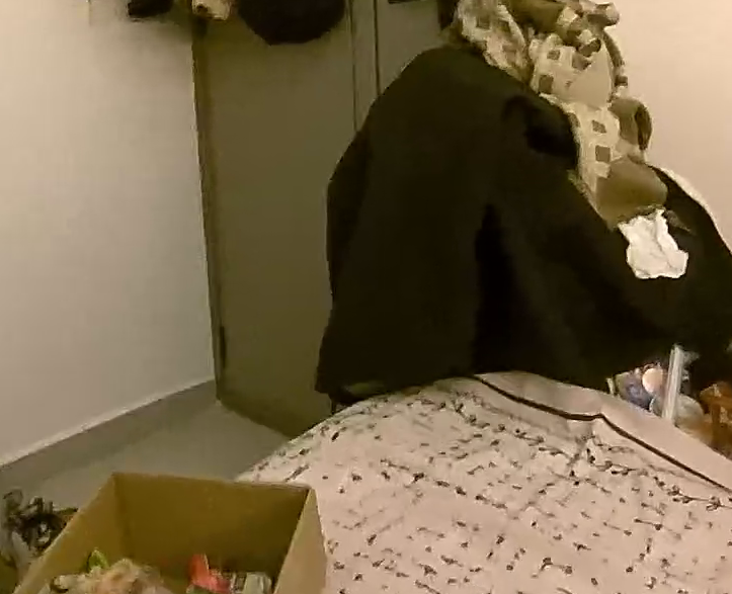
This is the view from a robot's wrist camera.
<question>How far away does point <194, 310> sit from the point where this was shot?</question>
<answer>1.81 m from the camera.</answer>
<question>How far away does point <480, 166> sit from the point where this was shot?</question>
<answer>0.73 m from the camera.</answer>
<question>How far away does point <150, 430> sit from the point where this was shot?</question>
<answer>1.74 m from the camera.</answer>
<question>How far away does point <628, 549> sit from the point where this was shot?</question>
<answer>0.56 m from the camera.</answer>
